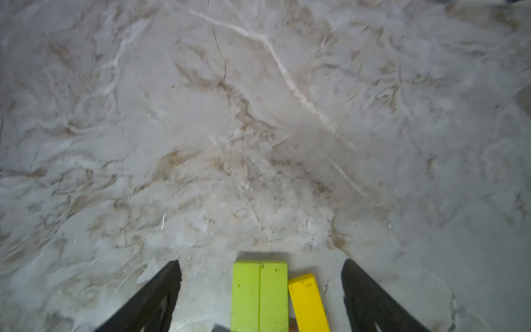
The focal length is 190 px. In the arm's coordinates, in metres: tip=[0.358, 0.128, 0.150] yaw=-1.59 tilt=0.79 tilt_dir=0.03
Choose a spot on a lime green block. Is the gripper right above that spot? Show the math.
Lime green block: pixel (273, 270)
Going straight down, the gripper lands at: (268, 248)
Gap right in the image ≈ 0.007 m
Gap up in the image ≈ -0.020 m
Image right, in the arm's axes = (cos(yaw), sin(yaw)) = (cos(-1.59), sin(-1.59)) = (-0.019, -1.000)
Image up, in the arm's axes = (-sin(yaw), cos(yaw)) = (1.000, -0.019)
Move = gap right × image right + gap up × image up = 0.007 × (-0.019, -1.000) + (-0.020) × (1.000, -0.019) = (-0.020, -0.007) m
New position = tip + move = (0.358, 0.128) + (-0.020, -0.007) = (0.338, 0.121) m
Length of the move = √((-0.020)² + (-0.007)²) = 0.021 m
Lined up (within 0.02 m)? 0.021 ≥ 0.02, so no
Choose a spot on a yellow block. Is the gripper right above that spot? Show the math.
Yellow block: pixel (312, 307)
Going straight down, the gripper lands at: (268, 248)
Gap right in the image ≈ 0.047 m
Gap up in the image ≈ -0.051 m
Image right, in the arm's axes = (cos(yaw), sin(yaw)) = (cos(-1.59), sin(-1.59)) = (-0.019, -1.000)
Image up, in the arm's axes = (-sin(yaw), cos(yaw)) = (1.000, -0.019)
Move = gap right × image right + gap up × image up = 0.047 × (-0.019, -1.000) + (-0.051) × (1.000, -0.019) = (-0.052, -0.046) m
New position = tip + move = (0.358, 0.128) + (-0.052, -0.046) = (0.306, 0.082) m
Length of the move = √((-0.052)² + (-0.046)²) = 0.069 m
Lined up (within 0.02 m)? 0.069 ≥ 0.02, so no
